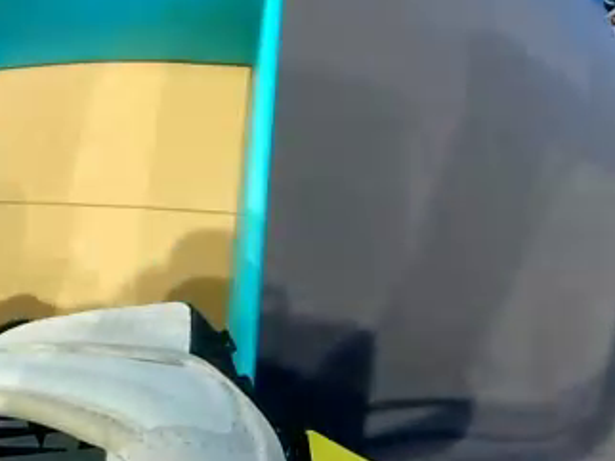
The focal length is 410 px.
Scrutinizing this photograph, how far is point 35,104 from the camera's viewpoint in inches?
12.24

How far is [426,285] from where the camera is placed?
1.212ft

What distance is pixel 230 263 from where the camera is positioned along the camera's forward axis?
328 millimetres

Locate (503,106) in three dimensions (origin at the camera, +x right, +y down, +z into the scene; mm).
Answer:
(234, -154, 429)

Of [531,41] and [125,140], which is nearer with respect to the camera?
[125,140]

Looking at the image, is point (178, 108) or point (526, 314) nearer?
point (178, 108)

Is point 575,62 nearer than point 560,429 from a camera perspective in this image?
No

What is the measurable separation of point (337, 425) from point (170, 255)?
0.684 feet

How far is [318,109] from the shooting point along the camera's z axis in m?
0.374

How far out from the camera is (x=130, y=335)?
4.43 inches

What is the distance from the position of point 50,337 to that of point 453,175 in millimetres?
383

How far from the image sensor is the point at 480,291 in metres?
0.382

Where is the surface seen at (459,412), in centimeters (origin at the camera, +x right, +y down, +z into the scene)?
(15.7, 17.8, 35.8)

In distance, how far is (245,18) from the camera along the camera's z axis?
28.6cm

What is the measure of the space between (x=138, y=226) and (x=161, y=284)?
0.052 meters

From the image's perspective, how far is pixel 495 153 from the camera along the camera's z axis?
0.414 meters

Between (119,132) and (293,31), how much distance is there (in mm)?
201

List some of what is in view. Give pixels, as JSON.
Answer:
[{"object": "white shoe", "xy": [178, 444]}]
